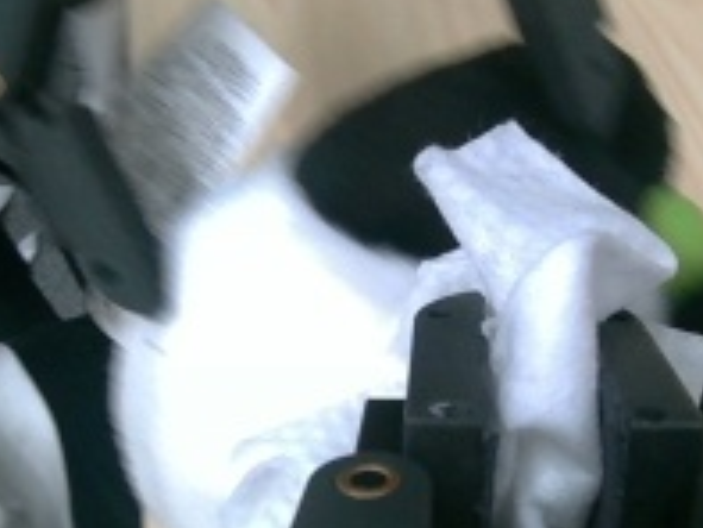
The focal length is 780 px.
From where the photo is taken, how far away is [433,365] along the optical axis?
8.2cm

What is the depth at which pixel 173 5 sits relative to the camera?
1.228ft

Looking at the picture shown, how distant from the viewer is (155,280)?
13.6 cm

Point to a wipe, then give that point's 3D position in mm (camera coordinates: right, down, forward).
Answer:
(526, 255), at (20, -1, 87)

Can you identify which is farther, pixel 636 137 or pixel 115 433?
pixel 115 433

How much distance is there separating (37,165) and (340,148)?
5.0 cm

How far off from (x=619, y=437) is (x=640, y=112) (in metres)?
0.09

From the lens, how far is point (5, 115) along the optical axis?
0.13 meters

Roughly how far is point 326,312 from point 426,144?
0.04 metres

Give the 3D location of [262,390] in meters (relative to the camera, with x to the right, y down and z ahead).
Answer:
(-0.014, 0.021, 0.130)

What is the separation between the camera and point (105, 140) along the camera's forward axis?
13.8 centimetres

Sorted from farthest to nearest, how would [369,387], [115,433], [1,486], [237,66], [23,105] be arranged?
[115,433] > [1,486] > [237,66] > [23,105] > [369,387]

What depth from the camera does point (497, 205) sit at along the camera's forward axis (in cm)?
9.3

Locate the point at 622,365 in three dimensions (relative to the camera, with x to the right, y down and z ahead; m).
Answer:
(0.029, 0.011, 0.079)

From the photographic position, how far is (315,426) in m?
0.10

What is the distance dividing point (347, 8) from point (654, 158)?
236 millimetres

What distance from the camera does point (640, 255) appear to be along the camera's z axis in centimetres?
8.8

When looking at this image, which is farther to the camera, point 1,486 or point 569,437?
point 1,486
